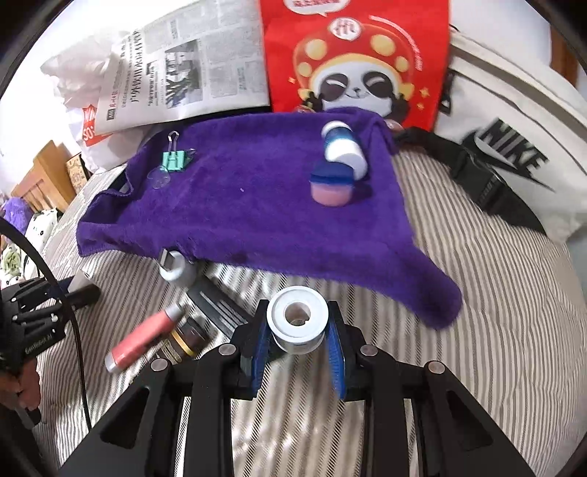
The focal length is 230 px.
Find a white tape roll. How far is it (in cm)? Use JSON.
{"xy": [298, 310], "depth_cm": 10.8}
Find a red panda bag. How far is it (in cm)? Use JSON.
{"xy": [384, 65], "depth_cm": 18.8}
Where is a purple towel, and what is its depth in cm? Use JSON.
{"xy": [241, 206], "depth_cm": 20.3}
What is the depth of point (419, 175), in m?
0.224
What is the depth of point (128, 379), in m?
0.115
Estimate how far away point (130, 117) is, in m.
0.215
